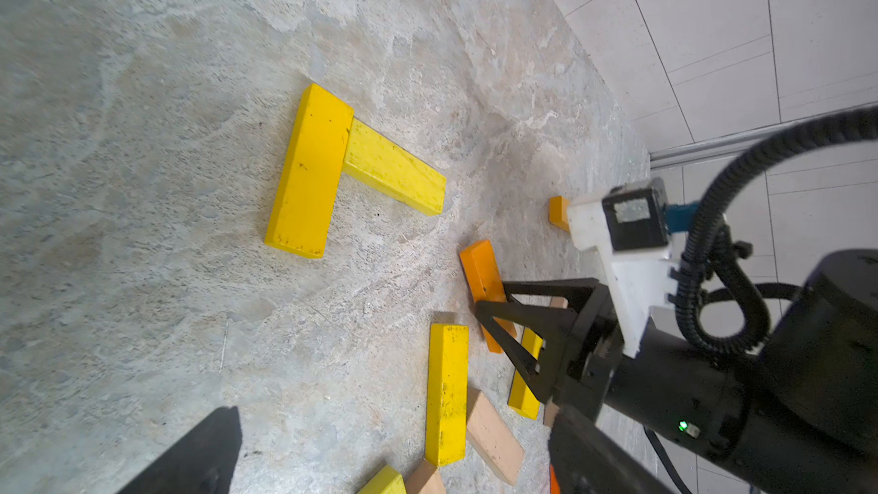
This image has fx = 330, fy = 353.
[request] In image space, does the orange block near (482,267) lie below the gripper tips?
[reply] no
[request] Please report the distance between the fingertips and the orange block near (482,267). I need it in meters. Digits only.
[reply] 0.191
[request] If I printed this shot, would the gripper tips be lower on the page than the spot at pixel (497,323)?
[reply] yes
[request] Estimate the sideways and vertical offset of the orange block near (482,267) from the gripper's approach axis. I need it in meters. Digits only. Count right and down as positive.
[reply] 0.072, 0.060
